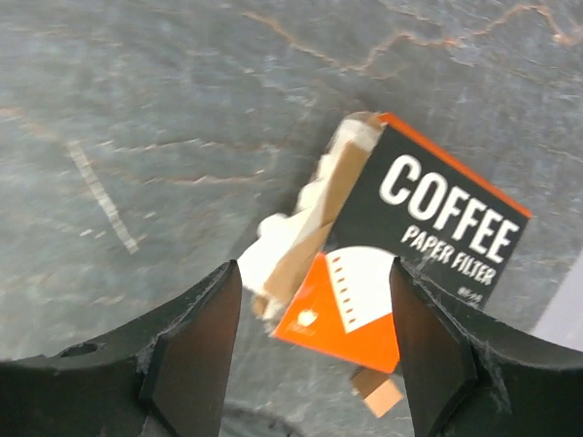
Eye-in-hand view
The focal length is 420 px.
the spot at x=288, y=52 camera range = 24.7 centimetres
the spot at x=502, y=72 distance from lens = 29.2 centimetres
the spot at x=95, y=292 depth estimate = 25.3 centimetres
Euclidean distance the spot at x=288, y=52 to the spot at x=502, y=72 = 16.1 centimetres
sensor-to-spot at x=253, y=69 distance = 24.5 centimetres
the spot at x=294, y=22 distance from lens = 24.4 centimetres
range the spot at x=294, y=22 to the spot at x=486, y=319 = 21.0 centimetres
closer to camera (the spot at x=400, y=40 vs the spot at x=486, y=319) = The spot at x=486, y=319
